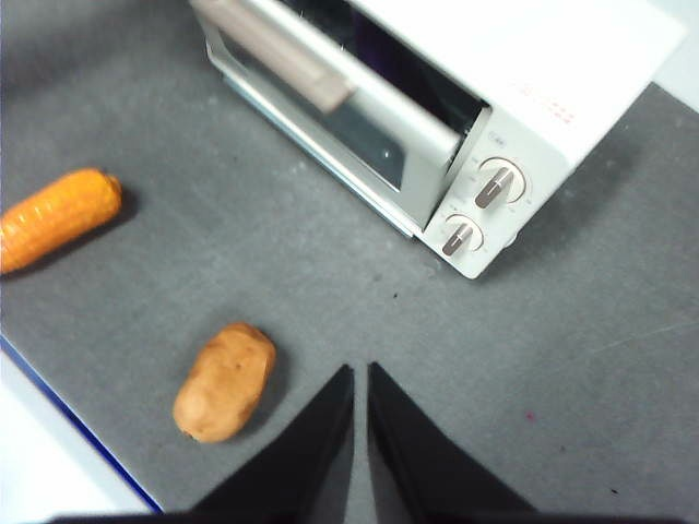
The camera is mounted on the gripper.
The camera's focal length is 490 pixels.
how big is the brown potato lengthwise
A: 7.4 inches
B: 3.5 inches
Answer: B
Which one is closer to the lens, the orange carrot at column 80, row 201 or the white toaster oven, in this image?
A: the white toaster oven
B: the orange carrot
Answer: A
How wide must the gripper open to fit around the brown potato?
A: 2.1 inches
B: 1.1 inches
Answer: A
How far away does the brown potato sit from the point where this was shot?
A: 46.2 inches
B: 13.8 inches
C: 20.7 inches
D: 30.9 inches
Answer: B
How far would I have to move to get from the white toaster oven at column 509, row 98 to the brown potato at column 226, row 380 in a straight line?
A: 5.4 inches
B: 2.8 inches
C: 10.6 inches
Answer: C
